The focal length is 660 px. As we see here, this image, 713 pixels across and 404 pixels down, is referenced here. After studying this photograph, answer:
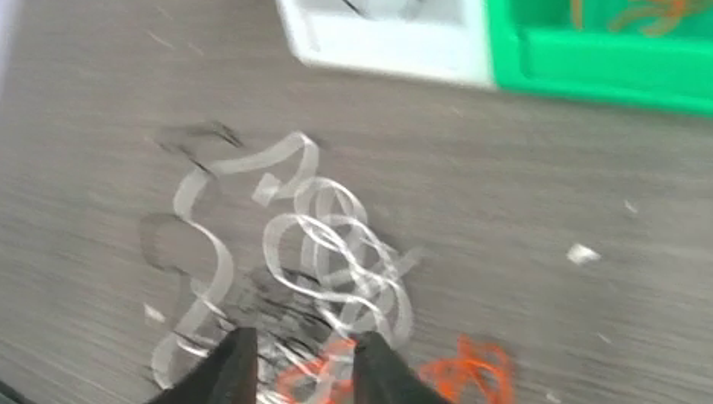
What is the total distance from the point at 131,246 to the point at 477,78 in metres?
0.280

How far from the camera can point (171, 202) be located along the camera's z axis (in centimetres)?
44.6

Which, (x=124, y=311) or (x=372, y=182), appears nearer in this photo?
(x=372, y=182)

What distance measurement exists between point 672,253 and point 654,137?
0.162 feet

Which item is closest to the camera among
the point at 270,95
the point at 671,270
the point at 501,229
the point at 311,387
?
the point at 671,270

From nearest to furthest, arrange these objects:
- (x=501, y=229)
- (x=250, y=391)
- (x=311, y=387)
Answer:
(x=250, y=391) → (x=501, y=229) → (x=311, y=387)

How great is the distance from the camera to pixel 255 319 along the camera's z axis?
0.381 m

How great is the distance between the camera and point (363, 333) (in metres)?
0.331

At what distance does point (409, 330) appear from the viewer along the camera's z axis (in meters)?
0.324

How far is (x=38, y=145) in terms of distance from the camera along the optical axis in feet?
1.847

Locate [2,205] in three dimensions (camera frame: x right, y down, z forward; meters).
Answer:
(-0.321, 0.002, 0.579)

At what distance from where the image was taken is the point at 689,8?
0.929ft

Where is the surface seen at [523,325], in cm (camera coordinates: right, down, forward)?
(7.4, 5.5, 29.4)

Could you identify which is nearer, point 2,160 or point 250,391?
point 250,391

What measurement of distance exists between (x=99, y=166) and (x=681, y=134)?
401 mm

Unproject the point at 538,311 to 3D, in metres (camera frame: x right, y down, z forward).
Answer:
(0.080, 0.049, 0.292)

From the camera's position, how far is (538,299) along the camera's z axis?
11.56 inches

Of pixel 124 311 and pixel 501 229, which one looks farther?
pixel 124 311

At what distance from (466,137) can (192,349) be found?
0.696 ft

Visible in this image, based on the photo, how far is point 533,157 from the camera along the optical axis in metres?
0.310

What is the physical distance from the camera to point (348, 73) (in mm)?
384

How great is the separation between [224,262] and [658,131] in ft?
0.817

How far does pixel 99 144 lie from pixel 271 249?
0.209 metres
